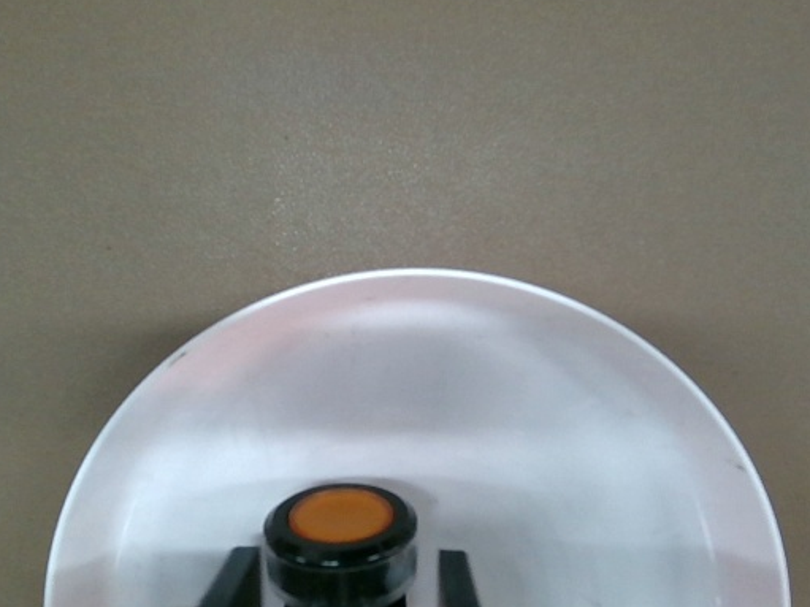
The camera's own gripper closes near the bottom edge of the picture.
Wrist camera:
In the image from the wrist camera, what shift lines the gripper up on the plate located at (552, 450) in cm? No need to be exact. Just the number. Use signs: + is right and up. -> (+5, +4)
Where along the depth axis is the plate located at (552, 450), counting from the camera in cm? No need to be exact. Just the number. -> 16
